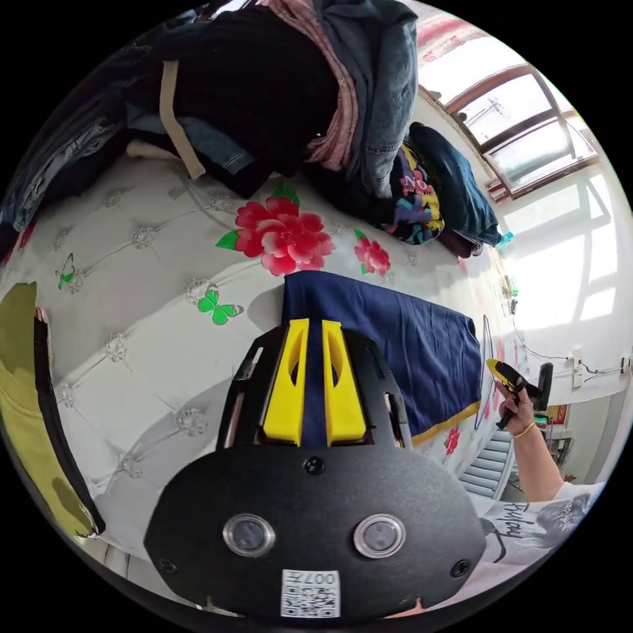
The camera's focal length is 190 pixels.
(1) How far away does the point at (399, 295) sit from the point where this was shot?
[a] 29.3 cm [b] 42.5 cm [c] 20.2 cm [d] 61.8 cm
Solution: [a] 29.3 cm
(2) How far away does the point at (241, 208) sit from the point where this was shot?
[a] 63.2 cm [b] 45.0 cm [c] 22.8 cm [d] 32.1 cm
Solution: [c] 22.8 cm
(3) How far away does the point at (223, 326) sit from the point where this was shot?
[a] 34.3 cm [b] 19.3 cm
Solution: [b] 19.3 cm
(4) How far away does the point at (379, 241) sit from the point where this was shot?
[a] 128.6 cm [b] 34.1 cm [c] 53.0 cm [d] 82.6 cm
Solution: [b] 34.1 cm
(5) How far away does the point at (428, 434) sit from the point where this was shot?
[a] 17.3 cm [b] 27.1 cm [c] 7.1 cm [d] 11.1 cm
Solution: [b] 27.1 cm
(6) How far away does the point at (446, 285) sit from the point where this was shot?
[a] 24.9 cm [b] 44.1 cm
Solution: [b] 44.1 cm
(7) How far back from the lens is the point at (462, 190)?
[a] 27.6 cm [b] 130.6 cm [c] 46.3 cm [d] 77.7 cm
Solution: [a] 27.6 cm
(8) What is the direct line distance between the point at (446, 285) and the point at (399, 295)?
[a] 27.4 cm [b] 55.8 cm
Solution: [a] 27.4 cm
